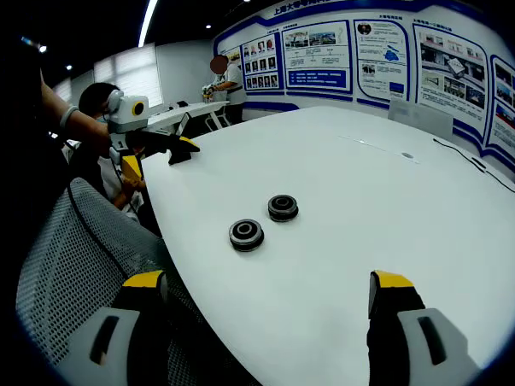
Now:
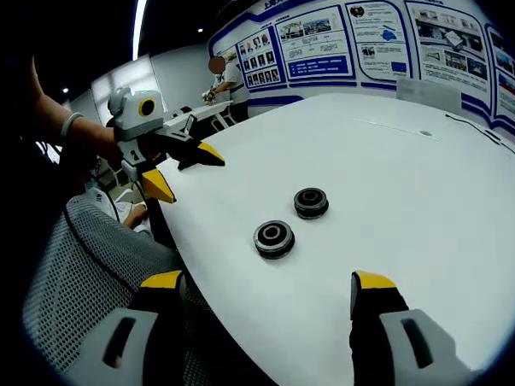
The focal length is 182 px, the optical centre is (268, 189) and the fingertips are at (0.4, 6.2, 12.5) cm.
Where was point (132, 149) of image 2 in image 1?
[120, 140]
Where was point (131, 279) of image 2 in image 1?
[122, 258]
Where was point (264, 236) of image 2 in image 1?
[237, 231]
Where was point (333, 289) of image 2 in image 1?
[302, 285]
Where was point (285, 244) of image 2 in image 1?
[255, 239]
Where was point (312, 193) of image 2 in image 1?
[284, 199]
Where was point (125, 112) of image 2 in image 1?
[120, 110]
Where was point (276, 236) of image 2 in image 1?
[248, 232]
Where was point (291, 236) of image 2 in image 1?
[261, 234]
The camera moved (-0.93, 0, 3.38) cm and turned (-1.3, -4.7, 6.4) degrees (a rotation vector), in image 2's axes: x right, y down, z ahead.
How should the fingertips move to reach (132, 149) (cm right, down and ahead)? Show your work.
Same point in image 1: (120, 140)
Lens distortion: too large to triangulate
Depth ≈ 18.8 cm
Right of the camera ≈ -18.0 cm
Down from the camera ≈ -5.4 cm
Offset = (right, down, depth) - fingertips = (-18.0, -5.4, 18.8) - (0.4, 6.2, 12.5) = (-18.4, -11.6, 6.3) cm
Between the fingers? no
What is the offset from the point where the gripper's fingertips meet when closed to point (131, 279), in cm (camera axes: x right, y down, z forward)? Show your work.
Same point in image 1: (122, 258)
Lens distortion: too large to triangulate
Depth ≈ 13.1 cm
Right of the camera ≈ -14.3 cm
Down from the camera ≈ 9.4 cm
Offset = (right, down, depth) - fingertips = (-14.3, 9.4, 13.1) - (0.4, 6.2, 12.5) = (-14.7, 3.2, 0.6) cm
Between the fingers? no
